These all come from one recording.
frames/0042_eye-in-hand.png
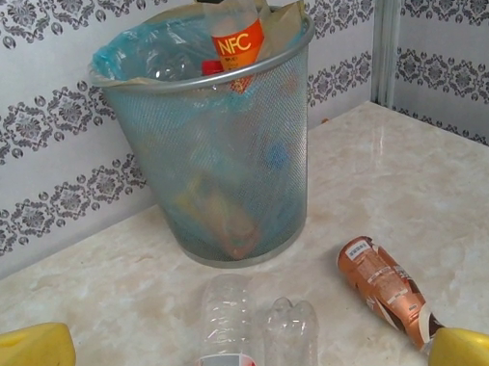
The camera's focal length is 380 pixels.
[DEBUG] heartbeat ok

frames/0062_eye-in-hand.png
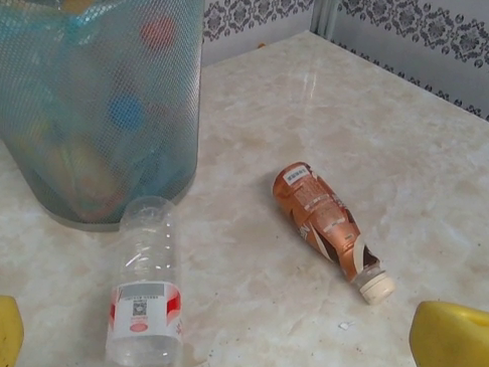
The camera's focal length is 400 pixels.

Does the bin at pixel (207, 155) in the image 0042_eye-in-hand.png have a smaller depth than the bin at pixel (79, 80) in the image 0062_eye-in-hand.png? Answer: no
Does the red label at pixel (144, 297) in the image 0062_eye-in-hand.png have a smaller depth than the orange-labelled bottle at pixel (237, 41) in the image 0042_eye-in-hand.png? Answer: yes
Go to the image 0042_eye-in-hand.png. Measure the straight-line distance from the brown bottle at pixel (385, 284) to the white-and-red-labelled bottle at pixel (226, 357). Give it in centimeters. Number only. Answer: 18.7
